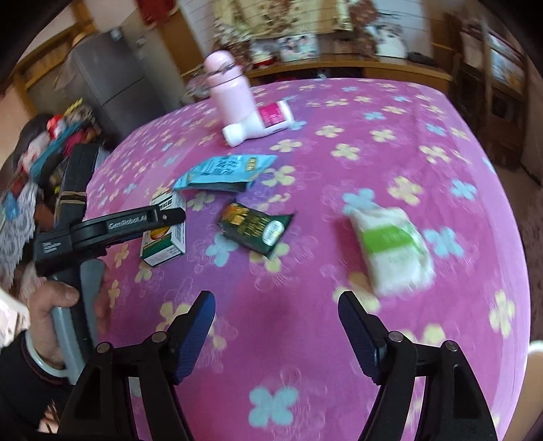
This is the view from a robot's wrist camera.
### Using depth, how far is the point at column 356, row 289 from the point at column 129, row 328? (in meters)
0.24

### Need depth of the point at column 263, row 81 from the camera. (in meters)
1.11

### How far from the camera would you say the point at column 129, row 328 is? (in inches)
7

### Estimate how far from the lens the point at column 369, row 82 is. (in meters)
0.40

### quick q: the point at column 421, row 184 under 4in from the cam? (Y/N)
N

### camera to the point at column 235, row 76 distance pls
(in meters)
0.26

